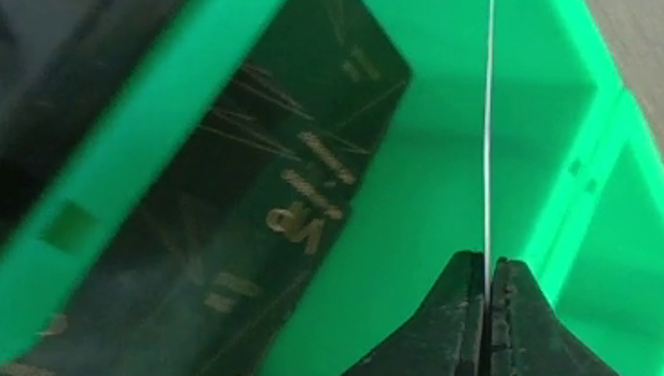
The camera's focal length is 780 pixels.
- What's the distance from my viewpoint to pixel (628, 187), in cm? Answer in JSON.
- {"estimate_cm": 25.3}
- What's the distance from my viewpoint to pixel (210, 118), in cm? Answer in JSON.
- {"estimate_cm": 20.9}
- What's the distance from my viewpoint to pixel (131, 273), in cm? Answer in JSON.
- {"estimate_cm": 19.9}
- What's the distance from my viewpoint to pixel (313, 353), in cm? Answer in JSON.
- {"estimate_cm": 22.5}
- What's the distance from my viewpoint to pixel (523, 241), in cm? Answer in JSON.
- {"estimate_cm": 20.4}
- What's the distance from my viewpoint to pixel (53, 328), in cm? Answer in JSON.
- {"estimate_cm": 18.8}
